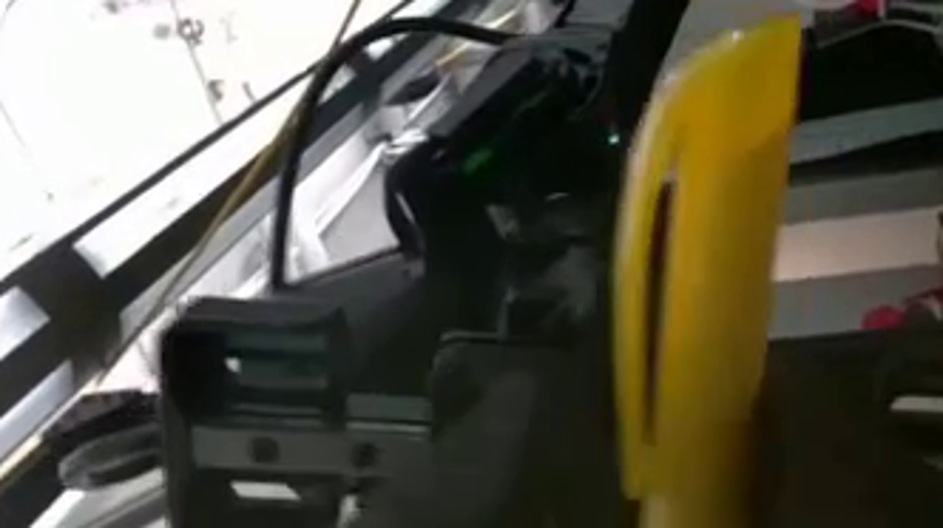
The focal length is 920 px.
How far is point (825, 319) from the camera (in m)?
6.141
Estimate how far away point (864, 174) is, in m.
5.797
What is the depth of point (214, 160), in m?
1.694
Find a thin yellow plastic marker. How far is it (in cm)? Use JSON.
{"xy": [708, 151], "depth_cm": 9.4}
